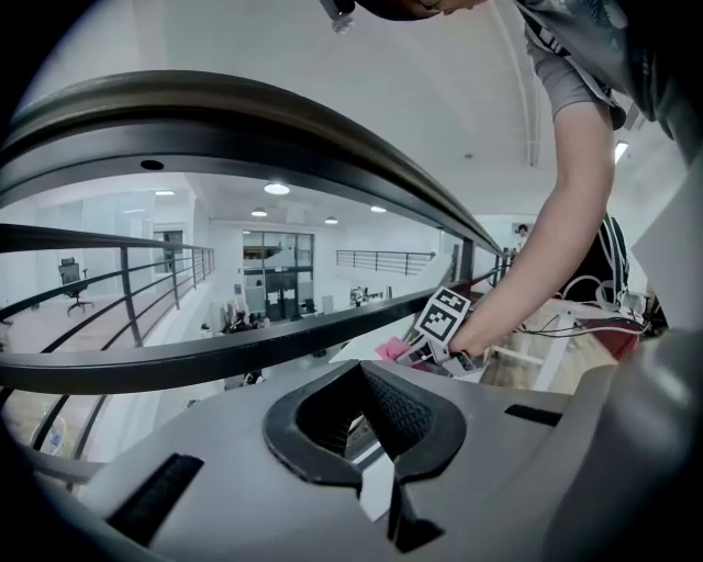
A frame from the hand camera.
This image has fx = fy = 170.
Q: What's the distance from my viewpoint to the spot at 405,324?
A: Estimated at 3249 mm.
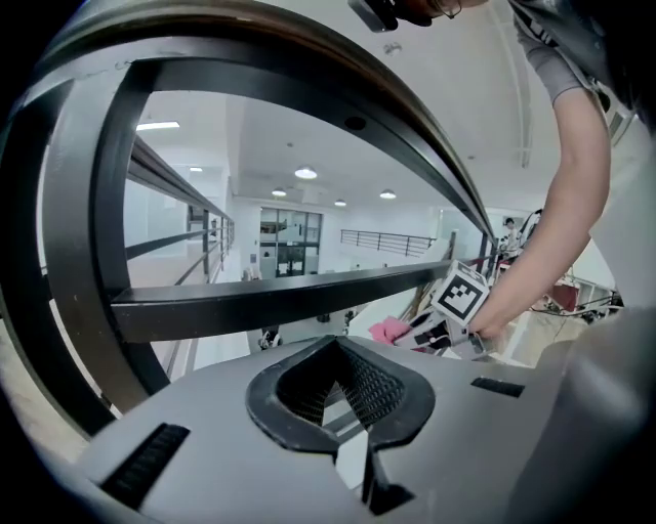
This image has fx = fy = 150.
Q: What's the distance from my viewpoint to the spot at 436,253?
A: Estimated at 3915 mm.
